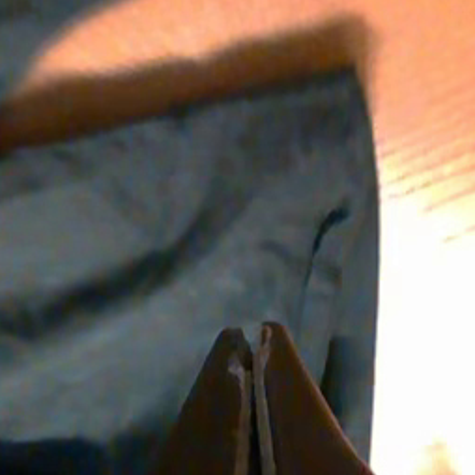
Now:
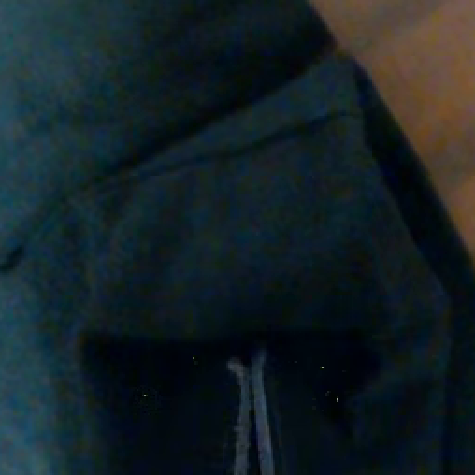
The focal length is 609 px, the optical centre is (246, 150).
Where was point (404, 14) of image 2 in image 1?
out of view
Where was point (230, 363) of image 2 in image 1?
on the gripper
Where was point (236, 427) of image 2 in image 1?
on the gripper
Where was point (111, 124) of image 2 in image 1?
out of view
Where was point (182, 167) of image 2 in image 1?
out of view
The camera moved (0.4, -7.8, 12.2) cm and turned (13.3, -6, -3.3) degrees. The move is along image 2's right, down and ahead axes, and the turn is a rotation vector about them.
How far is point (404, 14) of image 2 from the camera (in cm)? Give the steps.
Match in image 1: out of view, so can't triangulate
Depth: about 9.2 cm
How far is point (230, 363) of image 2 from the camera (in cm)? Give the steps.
Match in image 1: it moves with the camera, so can't triangulate
Depth: about 7.8 cm
